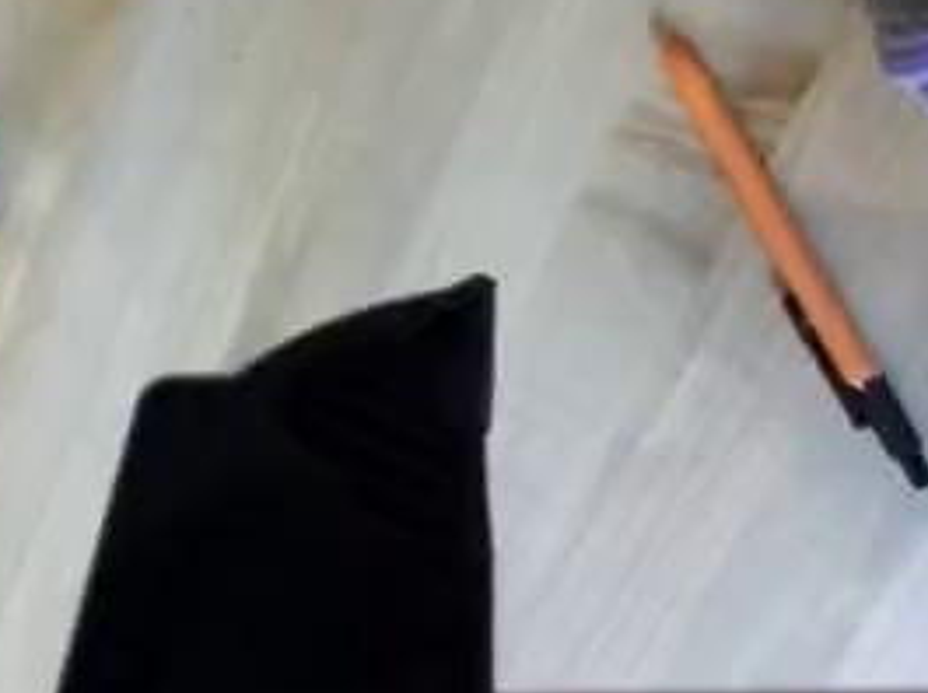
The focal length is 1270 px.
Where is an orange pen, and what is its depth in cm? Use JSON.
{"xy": [786, 253], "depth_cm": 36.6}
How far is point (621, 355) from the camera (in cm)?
39.8
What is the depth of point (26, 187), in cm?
48.7
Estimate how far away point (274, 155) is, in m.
0.441
